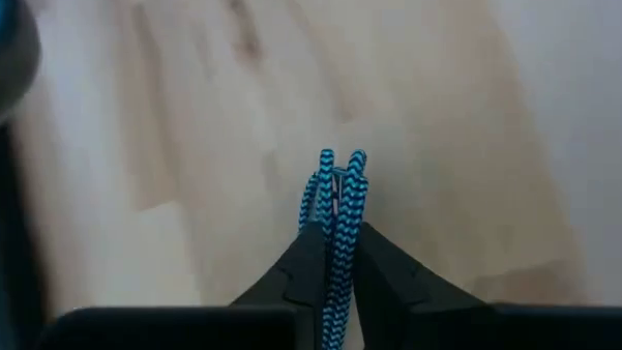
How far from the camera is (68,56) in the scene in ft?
0.530

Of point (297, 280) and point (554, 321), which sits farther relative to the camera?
point (297, 280)

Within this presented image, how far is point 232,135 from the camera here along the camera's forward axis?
0.430 ft

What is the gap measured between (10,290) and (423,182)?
0.199 metres

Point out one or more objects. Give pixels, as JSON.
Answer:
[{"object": "blue-and-black braided USB cable", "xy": [335, 195]}]

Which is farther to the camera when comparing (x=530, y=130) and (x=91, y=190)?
(x=91, y=190)

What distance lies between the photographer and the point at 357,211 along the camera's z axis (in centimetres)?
9.3

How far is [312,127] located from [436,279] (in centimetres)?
6.9

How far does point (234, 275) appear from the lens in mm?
131

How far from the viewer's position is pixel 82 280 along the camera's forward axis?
0.522ft

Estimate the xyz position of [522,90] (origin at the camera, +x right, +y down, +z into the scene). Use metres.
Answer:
(0.062, -0.025, 0.098)

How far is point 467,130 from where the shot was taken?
10.3 centimetres

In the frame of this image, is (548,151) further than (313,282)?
Yes

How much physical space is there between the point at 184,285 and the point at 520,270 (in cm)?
12.3

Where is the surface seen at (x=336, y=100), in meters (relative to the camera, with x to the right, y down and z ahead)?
(0.009, -0.026, 0.117)

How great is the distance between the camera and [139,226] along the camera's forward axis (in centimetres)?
14.7

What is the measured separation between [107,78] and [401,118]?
133 mm

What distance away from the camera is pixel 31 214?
17.1 cm
